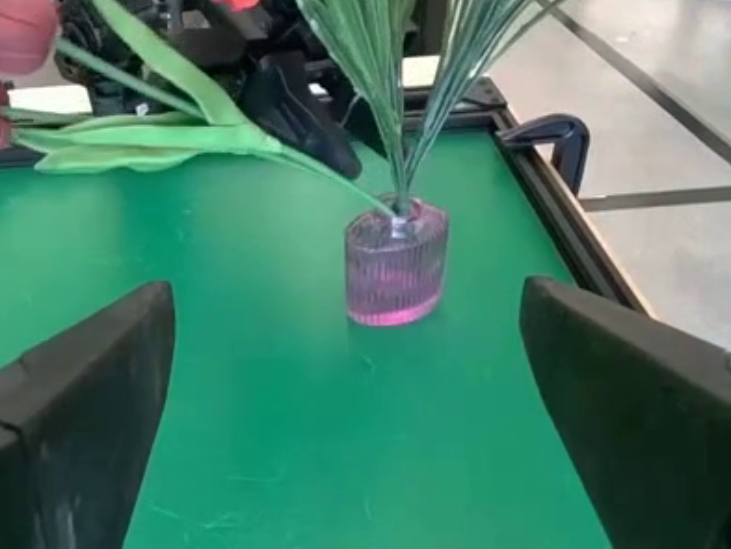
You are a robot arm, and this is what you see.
From the tips of the fingers, how far is it to the small ribbed pink vase at pixel 395,248? (in metres) Return JSON. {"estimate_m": 0.268}
